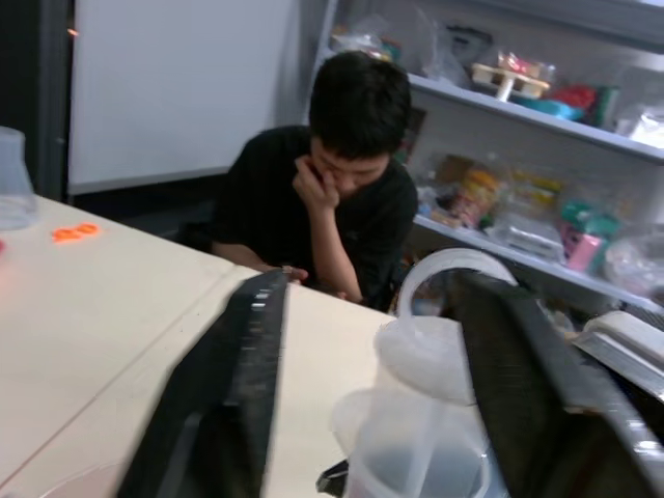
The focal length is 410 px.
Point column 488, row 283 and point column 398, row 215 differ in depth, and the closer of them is point column 488, row 283.
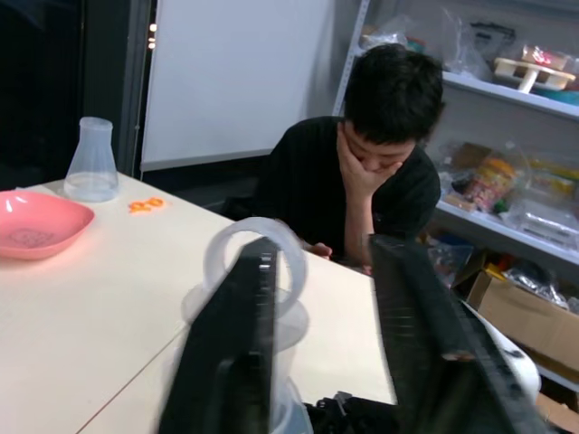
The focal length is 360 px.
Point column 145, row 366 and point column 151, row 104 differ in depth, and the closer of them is point column 145, row 366.
